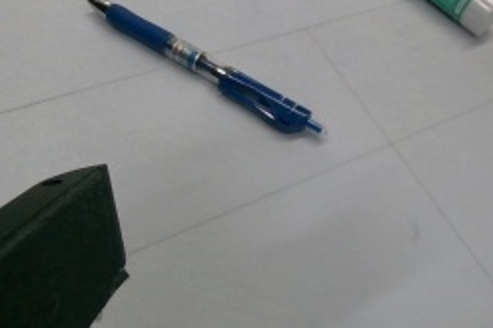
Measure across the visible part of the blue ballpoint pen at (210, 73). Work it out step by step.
Actual size ≈ 13.4 cm
Endpoints: (105, 15), (321, 135)
Apparent size = √((321 − 105)² + (135 − 15)²) = 247 px
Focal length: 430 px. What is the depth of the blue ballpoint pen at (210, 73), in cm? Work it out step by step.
Depth = focal length × actual size ÷ apparent size = 430 × 13.4 ÷ 247 = 23.3 cm
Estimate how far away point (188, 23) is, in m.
0.247
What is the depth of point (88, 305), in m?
0.078
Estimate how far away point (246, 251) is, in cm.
19.1
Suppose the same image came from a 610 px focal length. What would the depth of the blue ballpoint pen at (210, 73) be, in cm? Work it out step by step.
Depth = focal length × actual size ÷ apparent size = 610 × 13.4 ÷ 247 = 33.1 cm
